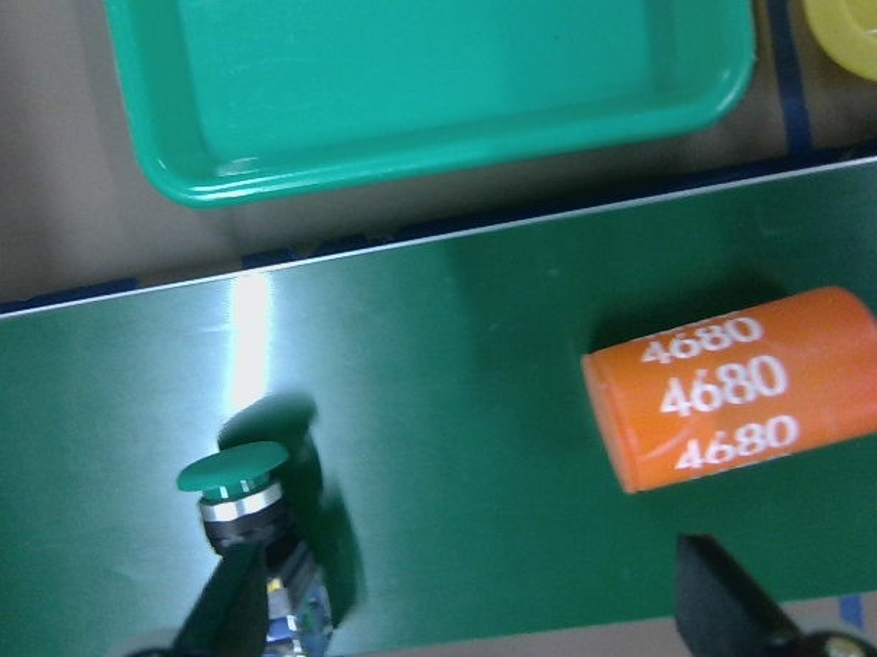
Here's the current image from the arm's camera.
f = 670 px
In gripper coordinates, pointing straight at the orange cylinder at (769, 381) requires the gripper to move up.
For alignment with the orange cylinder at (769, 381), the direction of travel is right.
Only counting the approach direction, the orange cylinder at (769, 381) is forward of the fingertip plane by 1 inch.
